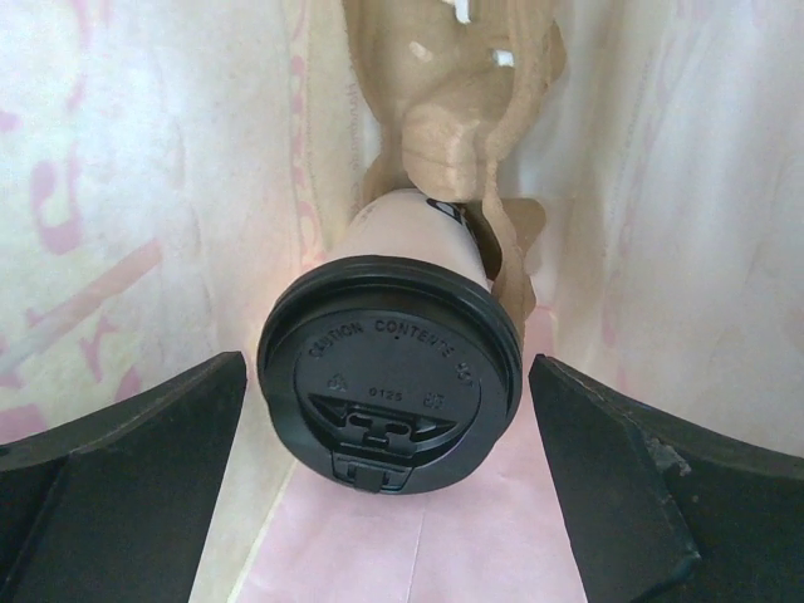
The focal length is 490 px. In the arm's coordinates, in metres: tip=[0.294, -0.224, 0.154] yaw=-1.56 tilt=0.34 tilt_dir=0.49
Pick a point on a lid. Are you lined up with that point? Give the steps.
Lid: pixel (390, 361)
Where the gripper would land: (387, 365)
Error right in the image ≈ 0.001 m
Error up in the image ≈ 0.005 m
Image right, in the arm's axes = (cos(yaw), sin(yaw)) = (cos(-1.56), sin(-1.56)) = (0.011, -1.000)
Image up, in the arm's axes = (-sin(yaw), cos(yaw)) = (1.000, 0.011)
Move = error right * image right + error up * image up = 0.001 * (0.011, -1.000) + 0.005 * (1.000, 0.011) = (0.005, -0.001) m
New position = tip + move = (0.294, -0.224) + (0.005, -0.001) = (0.299, -0.225) m
Distance to move = sqrt(0.005^2 + (-0.001)^2) = 0.005 m
Lined up (within 0.02 m)? 0.005 < 0.02, so yes
